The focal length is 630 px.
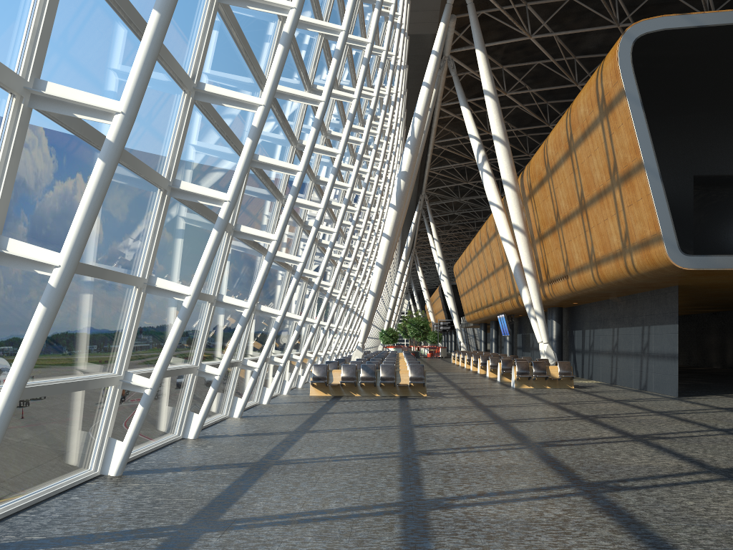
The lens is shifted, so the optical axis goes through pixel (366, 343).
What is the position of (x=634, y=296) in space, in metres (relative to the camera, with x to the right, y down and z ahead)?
(8.59, -1.50, 20.22)

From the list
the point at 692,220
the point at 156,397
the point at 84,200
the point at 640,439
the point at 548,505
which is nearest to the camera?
the point at 84,200

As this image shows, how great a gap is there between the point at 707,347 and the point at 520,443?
3292 centimetres

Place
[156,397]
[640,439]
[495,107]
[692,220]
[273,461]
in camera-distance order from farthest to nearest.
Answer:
[495,107]
[692,220]
[640,439]
[156,397]
[273,461]

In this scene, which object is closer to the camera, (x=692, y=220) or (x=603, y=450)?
(x=603, y=450)

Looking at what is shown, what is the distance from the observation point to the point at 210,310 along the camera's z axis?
9793 mm

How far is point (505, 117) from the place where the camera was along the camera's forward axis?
137ft

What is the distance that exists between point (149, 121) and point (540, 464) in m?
5.87

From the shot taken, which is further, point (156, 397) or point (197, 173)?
point (156, 397)

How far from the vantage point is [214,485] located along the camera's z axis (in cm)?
659

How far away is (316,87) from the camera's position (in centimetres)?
1242

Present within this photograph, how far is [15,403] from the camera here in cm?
438

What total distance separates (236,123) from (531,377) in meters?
14.4

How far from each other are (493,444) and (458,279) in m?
43.4

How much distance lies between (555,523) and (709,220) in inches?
780

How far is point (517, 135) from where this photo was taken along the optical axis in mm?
48303

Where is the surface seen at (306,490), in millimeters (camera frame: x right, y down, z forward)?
(-606, 1486, 6400)

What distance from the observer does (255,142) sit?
7.00m

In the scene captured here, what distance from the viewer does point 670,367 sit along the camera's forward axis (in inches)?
691

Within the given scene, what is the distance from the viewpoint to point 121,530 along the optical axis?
504cm

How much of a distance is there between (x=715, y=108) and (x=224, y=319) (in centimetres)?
1633

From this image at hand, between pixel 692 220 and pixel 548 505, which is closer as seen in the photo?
pixel 548 505

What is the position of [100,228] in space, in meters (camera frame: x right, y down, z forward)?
(-2.50, -1.08, 5.93)
